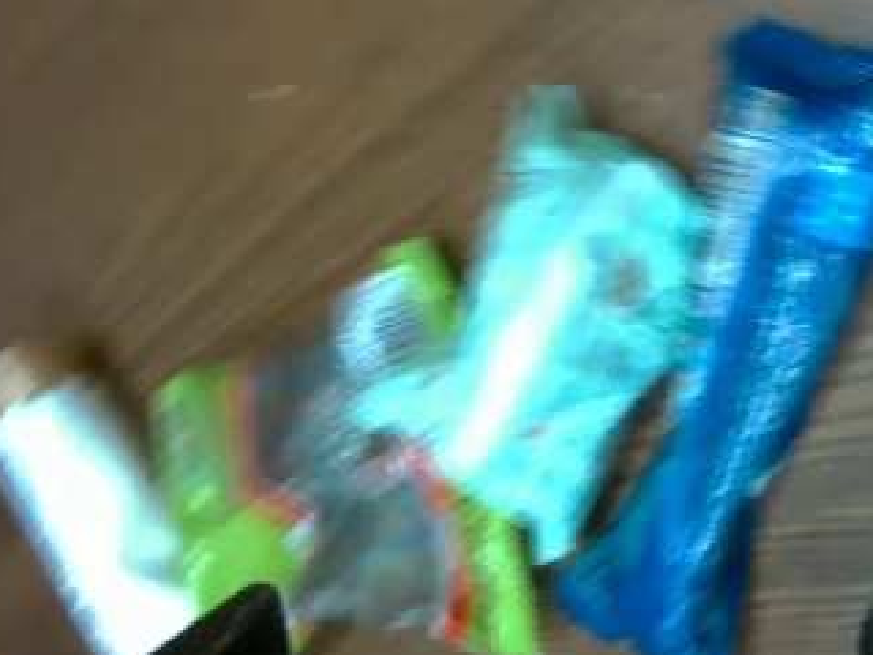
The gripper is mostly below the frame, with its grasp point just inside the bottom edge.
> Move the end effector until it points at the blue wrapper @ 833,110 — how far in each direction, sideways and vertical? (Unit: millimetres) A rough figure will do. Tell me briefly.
Approximately 61 mm right and 28 mm up.
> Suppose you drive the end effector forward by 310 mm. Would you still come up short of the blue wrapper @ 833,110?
No
